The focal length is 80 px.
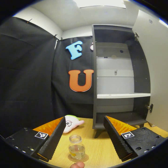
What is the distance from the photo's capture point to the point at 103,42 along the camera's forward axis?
67.0cm

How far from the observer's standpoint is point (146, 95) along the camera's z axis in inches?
11.64

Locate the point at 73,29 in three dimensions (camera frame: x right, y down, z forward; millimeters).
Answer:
(-279, -1625, 1477)

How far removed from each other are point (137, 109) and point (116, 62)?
0.502 metres

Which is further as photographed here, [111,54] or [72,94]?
[72,94]

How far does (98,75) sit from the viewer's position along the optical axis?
2.125ft

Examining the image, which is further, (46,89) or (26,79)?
(46,89)

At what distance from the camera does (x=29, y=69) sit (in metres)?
0.671

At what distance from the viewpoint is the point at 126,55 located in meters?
0.603

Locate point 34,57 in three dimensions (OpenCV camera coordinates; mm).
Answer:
(-606, -369, 703)

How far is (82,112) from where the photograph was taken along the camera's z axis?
805 millimetres

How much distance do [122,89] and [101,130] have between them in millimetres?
413

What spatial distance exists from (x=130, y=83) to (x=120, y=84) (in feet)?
0.306

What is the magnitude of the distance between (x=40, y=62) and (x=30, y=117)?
76.6 cm

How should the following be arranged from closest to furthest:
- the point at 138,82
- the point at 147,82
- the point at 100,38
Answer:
1. the point at 147,82
2. the point at 138,82
3. the point at 100,38

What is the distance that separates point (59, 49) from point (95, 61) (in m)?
0.879

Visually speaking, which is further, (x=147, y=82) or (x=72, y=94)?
(x=72, y=94)

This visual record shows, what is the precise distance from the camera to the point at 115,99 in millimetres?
567

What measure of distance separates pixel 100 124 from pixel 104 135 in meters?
0.133

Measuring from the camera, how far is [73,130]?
1.565 ft

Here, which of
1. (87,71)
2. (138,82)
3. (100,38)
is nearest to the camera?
(138,82)

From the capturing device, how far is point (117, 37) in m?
0.524

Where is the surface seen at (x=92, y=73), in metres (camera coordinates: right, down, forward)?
(0.091, -0.134, 0.836)
